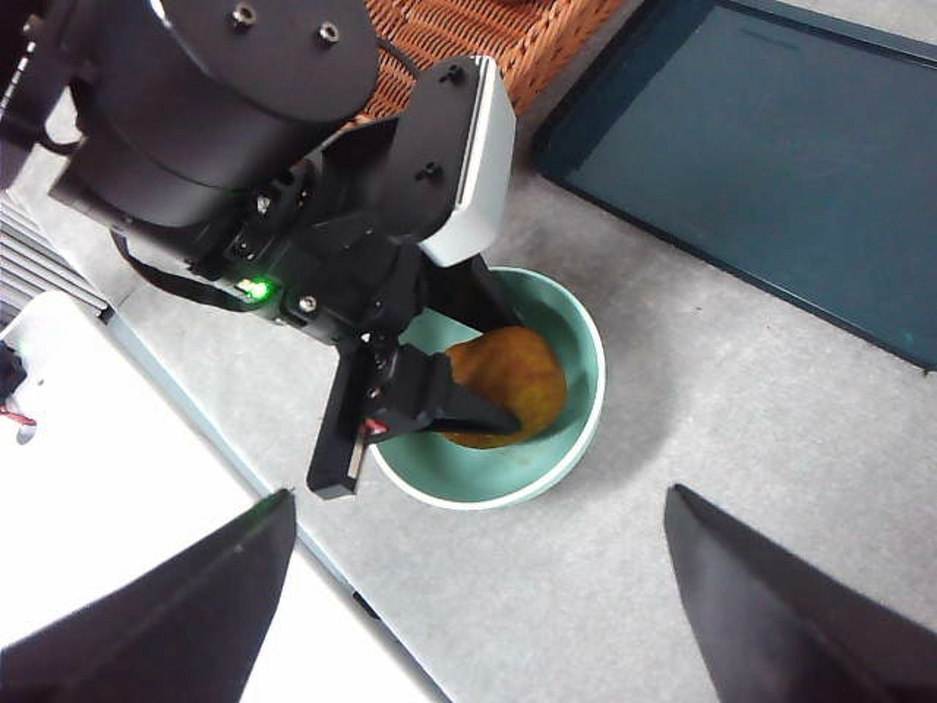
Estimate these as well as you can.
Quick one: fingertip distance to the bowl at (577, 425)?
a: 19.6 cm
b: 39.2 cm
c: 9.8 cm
a
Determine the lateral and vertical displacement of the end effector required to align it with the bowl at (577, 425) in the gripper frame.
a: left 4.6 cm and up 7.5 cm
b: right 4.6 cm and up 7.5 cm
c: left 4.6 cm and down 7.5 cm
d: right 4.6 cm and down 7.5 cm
d
